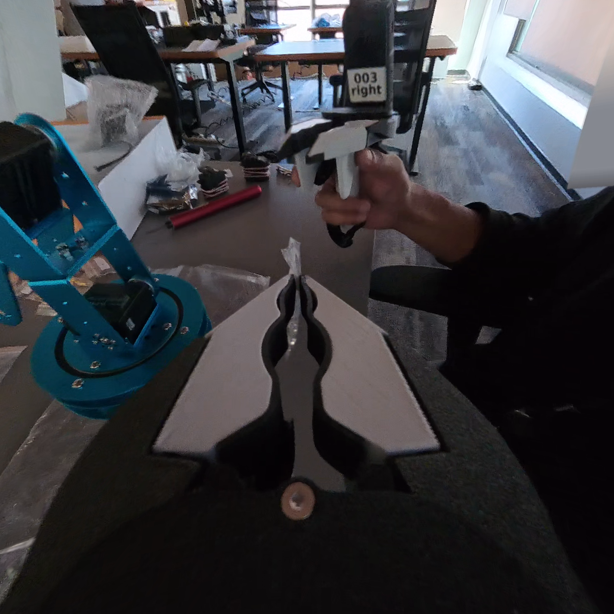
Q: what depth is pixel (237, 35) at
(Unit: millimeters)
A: Looks like 2346 mm.
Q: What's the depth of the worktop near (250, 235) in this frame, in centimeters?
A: That's 44.0 cm.
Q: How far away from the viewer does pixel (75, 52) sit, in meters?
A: Estimated at 2.139 m.
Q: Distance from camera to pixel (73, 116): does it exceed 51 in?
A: yes
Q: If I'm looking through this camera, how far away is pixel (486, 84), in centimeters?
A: Roughly 403.7 cm from the viewpoint.
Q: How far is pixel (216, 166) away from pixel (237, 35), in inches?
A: It's about 99.9 in.
